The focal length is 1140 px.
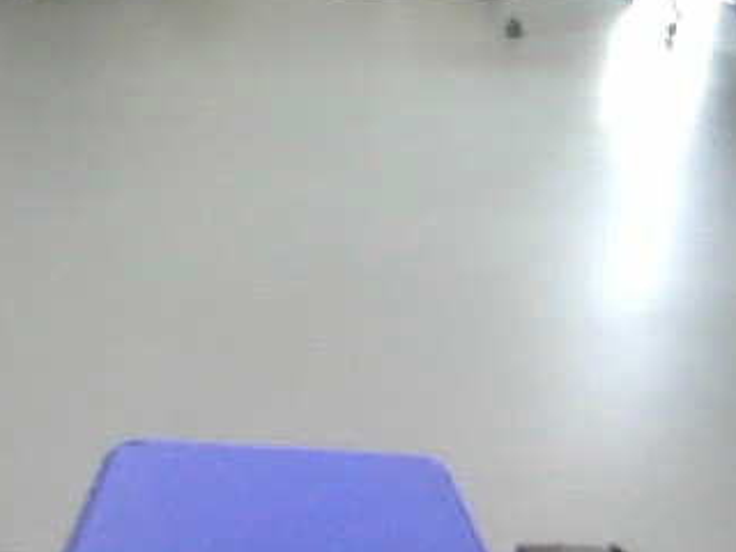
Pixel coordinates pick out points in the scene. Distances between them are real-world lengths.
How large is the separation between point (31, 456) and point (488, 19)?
245.1 cm

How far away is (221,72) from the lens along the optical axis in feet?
10.57

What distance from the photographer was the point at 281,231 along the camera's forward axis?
2399 mm

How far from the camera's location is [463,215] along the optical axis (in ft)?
8.18

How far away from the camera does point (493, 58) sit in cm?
338.0

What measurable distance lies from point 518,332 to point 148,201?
2.946 ft

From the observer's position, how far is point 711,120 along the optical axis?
2.98 metres

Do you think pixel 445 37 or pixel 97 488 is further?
pixel 445 37

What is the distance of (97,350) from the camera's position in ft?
6.47

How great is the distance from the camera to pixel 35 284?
2156 millimetres

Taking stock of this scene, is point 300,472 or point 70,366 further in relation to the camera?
point 70,366

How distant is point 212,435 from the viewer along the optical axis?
5.817 feet

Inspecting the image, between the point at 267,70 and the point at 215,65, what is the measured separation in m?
0.16

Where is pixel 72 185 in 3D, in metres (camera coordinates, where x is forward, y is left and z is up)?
(2.545, 0.668, 0.207)

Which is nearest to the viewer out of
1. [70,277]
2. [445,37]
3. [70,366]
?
[70,366]

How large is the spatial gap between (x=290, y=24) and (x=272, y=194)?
1.25 metres

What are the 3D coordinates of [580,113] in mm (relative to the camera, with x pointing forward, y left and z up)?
(3018, -543, 417)

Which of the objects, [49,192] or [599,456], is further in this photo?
[49,192]

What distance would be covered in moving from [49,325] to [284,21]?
1892 millimetres

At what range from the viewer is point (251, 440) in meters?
1.77

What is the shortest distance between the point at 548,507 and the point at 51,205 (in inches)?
52.02

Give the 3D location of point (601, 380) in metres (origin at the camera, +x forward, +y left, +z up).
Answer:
(1.954, -0.390, -0.177)

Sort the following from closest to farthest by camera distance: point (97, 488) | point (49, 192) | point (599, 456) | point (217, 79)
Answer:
point (97, 488) → point (599, 456) → point (49, 192) → point (217, 79)
